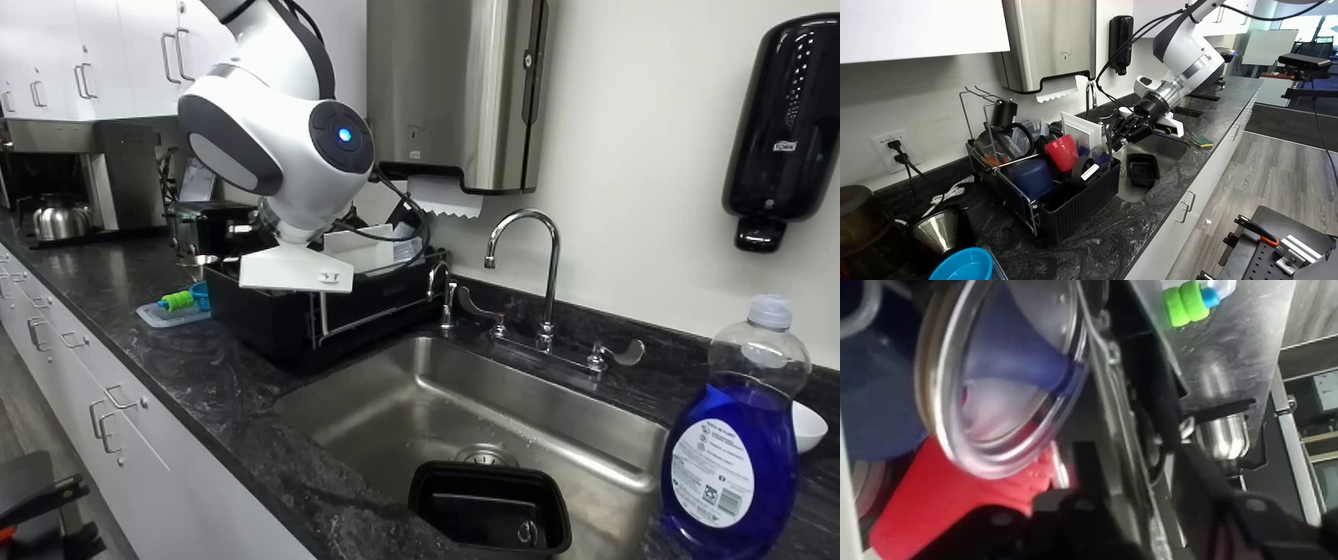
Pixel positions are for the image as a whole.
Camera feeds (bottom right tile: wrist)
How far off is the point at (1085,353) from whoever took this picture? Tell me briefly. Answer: Relative to the camera, the point at (1085,353) sits at a depth of 8.3 in.
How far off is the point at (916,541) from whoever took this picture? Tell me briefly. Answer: Relative to the camera, the point at (916,541) sits at a depth of 9.8 in.
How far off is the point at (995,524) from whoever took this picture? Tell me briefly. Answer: Relative to the camera, the point at (995,524) sits at a depth of 4.6 in.
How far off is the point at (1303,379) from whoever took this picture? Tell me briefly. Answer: Relative to the camera, the point at (1303,379) sits at a depth of 211.4 in.
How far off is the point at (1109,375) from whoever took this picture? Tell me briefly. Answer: Relative to the camera, the point at (1109,375) sits at a depth of 7.9 in.
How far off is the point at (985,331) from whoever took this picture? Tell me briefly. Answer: Relative to the camera, the point at (985,331) sits at a depth of 6.7 in.
